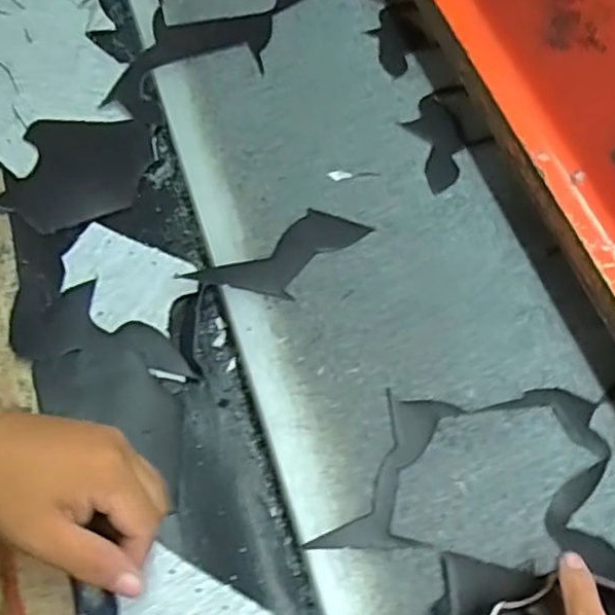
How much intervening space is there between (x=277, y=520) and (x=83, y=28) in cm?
47.8

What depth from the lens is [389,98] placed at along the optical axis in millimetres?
599

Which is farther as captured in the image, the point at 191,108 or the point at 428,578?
the point at 191,108

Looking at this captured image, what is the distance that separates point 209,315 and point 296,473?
0.15 meters

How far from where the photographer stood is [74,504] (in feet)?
1.10

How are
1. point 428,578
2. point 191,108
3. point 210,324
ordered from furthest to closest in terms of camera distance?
point 191,108
point 210,324
point 428,578

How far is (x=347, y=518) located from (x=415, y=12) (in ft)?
1.44

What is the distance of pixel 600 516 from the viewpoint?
1.452 ft

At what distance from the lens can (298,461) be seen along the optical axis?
0.44 m

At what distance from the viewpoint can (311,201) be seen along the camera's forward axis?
54.2 cm

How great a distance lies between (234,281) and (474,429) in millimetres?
200

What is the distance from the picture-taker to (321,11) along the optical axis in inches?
25.12

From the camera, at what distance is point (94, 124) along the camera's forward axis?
0.59 meters

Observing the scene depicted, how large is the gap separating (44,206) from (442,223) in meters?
0.32

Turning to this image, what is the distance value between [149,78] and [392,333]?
1.013 feet

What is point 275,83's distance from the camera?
599 millimetres

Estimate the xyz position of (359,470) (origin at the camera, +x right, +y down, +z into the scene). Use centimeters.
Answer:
(3.4, 10.8, 44.9)

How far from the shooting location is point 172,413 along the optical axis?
0.49m

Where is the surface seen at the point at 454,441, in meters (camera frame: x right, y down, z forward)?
(0.098, 0.091, 0.460)

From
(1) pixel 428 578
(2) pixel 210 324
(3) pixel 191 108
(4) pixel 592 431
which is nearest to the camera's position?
(1) pixel 428 578

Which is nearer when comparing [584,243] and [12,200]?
[584,243]

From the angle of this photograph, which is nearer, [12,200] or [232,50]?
[12,200]

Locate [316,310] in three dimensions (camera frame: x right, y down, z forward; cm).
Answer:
(0.6, 0.3, 50.0)
